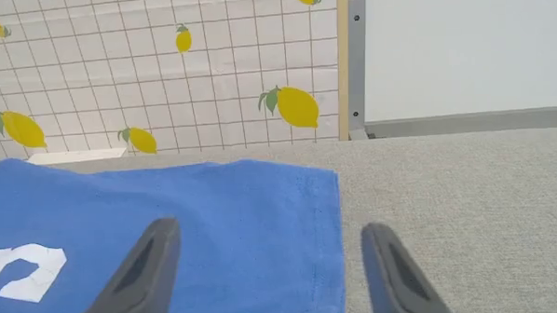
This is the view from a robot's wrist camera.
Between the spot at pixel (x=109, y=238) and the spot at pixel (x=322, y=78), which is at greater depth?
the spot at pixel (x=322, y=78)
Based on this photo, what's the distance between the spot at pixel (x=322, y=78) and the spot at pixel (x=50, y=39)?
48.3 centimetres
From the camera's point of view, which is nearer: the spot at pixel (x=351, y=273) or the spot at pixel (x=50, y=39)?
the spot at pixel (x=351, y=273)
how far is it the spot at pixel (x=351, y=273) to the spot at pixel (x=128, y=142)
71.7 centimetres
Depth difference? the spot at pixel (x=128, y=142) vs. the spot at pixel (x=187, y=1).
12.5 centimetres
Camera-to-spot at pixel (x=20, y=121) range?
87.0 centimetres
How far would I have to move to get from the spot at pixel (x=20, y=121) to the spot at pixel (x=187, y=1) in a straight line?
41.7 centimetres
